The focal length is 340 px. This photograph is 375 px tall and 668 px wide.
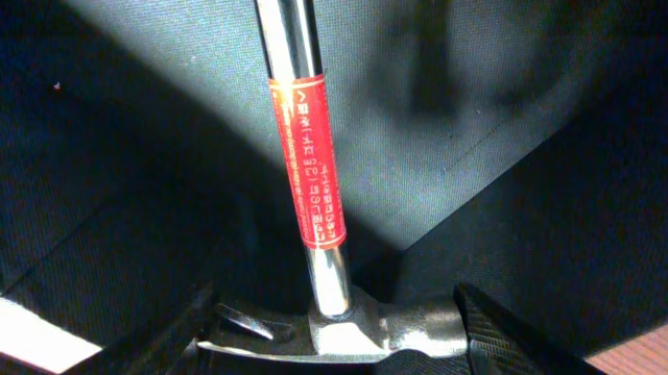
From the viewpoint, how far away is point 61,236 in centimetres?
10.2

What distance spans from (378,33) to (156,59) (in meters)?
0.084

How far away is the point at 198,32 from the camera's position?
0.402 feet

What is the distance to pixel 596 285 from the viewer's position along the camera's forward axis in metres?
0.087

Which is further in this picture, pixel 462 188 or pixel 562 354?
pixel 462 188

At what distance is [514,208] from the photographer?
126mm

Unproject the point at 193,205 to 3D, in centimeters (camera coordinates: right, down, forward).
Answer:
(-6.0, 0.9, 14.8)

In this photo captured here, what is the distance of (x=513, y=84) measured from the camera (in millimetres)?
124

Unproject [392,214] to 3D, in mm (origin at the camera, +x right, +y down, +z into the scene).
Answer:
(29, 13, 158)

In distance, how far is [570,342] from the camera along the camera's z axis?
8.4cm

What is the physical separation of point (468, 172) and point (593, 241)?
0.184 feet

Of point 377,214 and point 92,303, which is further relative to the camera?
point 377,214

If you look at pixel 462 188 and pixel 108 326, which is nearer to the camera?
pixel 108 326

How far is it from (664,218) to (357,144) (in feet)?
0.313

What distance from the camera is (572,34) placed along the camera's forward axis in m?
0.114

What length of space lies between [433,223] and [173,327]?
0.398 ft

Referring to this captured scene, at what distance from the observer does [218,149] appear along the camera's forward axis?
0.146 m
